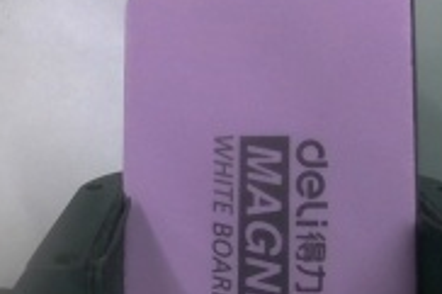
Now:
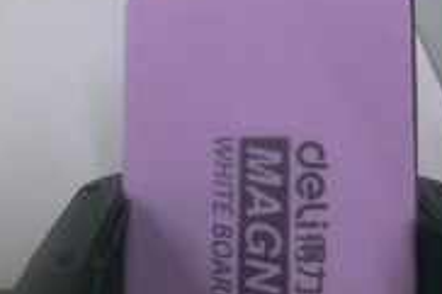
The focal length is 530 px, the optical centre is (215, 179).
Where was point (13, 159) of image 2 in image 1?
out of view
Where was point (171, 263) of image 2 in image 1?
moved
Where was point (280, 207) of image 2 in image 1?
moved
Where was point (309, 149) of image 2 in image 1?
moved
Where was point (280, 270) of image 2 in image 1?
moved
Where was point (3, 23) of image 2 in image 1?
out of view
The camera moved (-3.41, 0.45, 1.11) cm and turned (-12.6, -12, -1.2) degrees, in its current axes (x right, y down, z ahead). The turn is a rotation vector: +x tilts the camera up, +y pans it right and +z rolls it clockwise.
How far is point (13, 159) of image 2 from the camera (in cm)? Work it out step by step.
Match in image 1: out of view, so can't triangulate
Estimated depth ≈ 16.3 cm
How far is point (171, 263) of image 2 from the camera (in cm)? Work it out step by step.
Match in image 1: it moved, so can't triangulate
Estimated depth ≈ 8.0 cm
